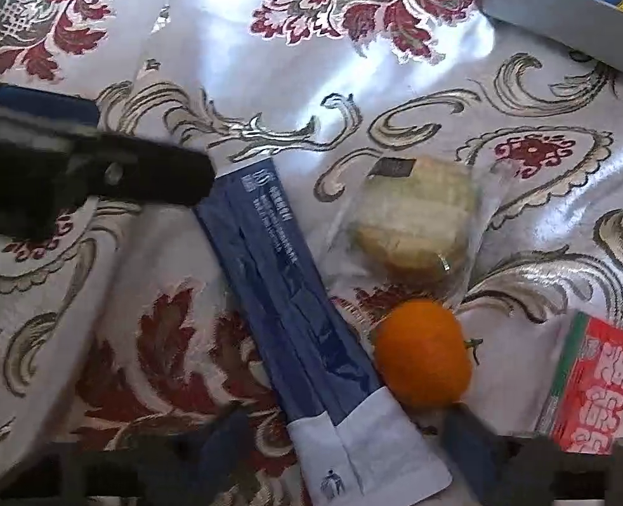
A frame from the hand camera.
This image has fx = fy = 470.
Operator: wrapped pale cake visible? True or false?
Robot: True
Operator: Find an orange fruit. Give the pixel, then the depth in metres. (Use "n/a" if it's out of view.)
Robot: <422, 353>, 0.140 meters
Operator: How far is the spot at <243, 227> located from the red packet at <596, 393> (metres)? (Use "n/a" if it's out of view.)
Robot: 0.154
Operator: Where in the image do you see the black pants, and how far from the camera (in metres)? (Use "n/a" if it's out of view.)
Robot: n/a
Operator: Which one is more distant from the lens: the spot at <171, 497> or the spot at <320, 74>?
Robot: spot at <320, 74>
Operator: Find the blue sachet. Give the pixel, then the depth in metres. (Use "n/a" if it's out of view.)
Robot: <302, 319>, 0.167 meters
